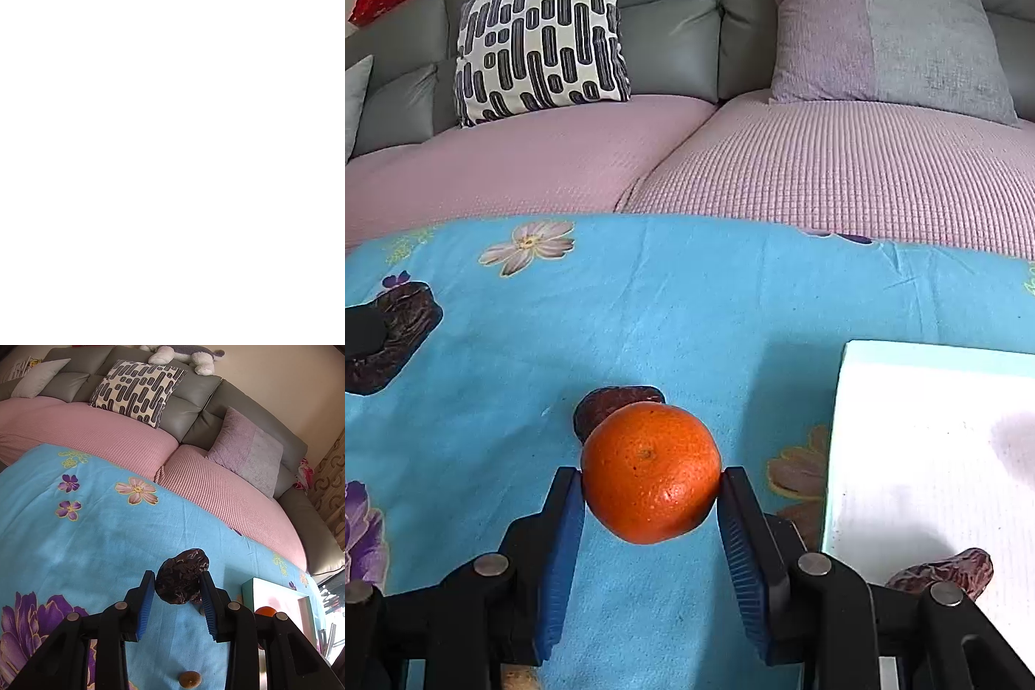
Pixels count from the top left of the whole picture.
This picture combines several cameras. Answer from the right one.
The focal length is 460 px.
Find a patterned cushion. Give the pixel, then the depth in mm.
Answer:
(542, 36), 660 mm

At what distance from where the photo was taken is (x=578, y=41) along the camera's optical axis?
26.28 inches

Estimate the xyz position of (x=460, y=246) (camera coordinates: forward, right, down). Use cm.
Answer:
(37.1, -20.9, -9.3)

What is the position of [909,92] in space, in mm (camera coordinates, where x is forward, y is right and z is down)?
(529, 326, -366)

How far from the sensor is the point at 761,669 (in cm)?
12.9

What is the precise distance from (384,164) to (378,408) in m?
0.854

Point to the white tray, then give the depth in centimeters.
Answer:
[1019, 447], 17.4 centimeters

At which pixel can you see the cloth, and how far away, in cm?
(720, 315), 26.6 cm

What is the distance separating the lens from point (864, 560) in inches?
5.98

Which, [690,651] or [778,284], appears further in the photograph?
[778,284]

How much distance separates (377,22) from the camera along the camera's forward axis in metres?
0.932

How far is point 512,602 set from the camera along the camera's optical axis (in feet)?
0.214

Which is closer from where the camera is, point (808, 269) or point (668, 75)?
point (808, 269)

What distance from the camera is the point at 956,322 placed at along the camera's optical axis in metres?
0.240

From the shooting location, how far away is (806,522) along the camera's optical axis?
0.564 ft

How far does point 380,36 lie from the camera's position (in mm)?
924

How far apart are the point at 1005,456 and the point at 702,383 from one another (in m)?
0.159

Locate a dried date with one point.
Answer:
(954, 574)

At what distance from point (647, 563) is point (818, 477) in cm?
8.1

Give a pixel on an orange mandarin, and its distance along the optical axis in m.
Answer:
[651, 476], 0.104 m

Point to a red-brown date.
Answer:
[601, 408]

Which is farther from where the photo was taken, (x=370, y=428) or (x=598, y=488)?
(x=370, y=428)

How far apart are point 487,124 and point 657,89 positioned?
0.340m
